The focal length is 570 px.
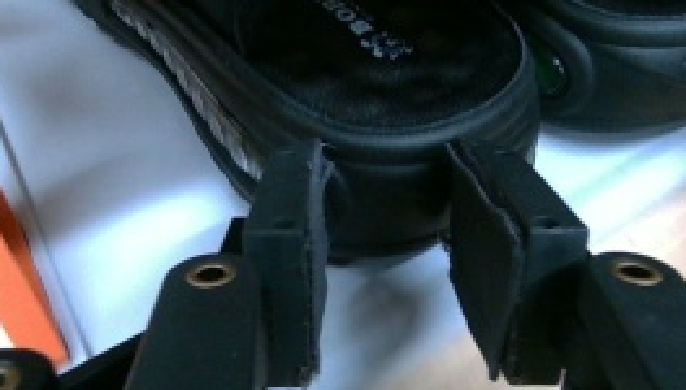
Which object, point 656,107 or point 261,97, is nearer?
point 261,97

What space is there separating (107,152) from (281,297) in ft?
0.268

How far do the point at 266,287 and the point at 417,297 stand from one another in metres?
0.062

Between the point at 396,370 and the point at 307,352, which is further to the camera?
the point at 396,370

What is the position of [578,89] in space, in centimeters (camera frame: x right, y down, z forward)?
(5.6, -2.5, 13.4)

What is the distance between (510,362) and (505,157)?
0.032 m

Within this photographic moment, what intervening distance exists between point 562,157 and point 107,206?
0.387ft

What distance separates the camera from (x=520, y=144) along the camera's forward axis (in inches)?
4.24

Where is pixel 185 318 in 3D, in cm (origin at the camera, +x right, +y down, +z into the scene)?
(-1.7, 1.4, 6.2)

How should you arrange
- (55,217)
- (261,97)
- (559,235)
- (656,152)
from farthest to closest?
(656,152) > (55,217) > (261,97) > (559,235)

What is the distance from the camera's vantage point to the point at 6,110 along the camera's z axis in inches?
5.56

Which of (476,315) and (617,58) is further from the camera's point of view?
(617,58)

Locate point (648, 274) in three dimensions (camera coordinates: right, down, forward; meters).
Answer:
(0.038, 0.010, 0.069)

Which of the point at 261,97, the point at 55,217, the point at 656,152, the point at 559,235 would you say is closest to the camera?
the point at 559,235

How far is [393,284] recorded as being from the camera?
0.426 feet

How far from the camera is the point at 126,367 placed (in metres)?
0.068

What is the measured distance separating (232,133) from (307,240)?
0.043m

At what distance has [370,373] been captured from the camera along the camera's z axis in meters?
0.118

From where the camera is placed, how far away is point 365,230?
0.102 metres

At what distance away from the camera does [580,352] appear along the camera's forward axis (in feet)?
0.240

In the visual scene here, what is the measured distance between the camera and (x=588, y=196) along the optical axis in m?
0.148

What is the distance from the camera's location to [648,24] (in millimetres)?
123

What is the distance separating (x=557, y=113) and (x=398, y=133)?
0.066m
